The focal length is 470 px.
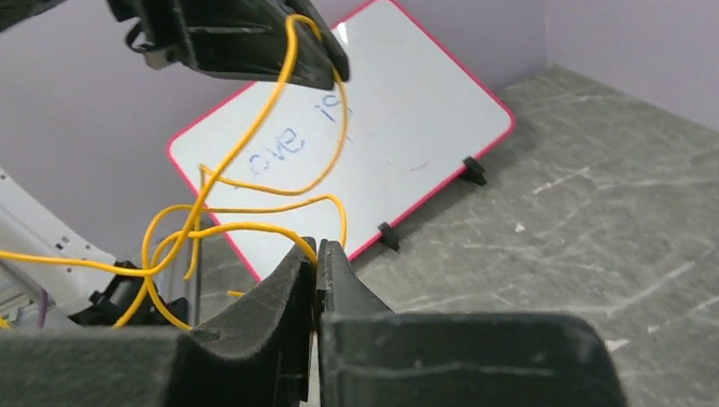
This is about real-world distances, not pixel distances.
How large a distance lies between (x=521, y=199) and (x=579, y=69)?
1.076ft

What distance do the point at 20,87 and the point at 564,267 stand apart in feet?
2.52

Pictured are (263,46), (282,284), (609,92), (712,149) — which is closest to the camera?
(282,284)

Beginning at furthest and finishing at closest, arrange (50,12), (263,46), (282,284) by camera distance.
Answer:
(50,12) > (263,46) > (282,284)

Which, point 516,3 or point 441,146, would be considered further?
point 516,3

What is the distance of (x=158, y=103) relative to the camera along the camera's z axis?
0.72m

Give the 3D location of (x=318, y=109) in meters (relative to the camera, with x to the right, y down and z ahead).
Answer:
(-0.060, -0.136, 0.671)

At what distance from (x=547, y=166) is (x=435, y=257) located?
0.21m

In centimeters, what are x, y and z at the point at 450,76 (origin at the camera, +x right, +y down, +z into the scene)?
(13.3, -18.5, 68.6)

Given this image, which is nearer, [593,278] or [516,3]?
[593,278]

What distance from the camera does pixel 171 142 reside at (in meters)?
0.65

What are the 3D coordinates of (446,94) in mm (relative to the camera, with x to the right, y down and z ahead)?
(125, -158, 678)

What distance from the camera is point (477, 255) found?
56.6cm

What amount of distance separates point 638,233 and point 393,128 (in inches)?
12.73

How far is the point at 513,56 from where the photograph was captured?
33.82 inches

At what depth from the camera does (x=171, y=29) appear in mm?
229

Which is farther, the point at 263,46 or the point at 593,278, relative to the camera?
the point at 593,278

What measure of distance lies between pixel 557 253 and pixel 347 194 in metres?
0.27

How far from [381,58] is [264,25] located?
512 millimetres

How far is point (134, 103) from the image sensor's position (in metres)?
0.71

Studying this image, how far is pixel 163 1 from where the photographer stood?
0.22 meters

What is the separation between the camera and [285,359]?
0.235ft

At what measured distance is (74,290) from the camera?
0.48 meters
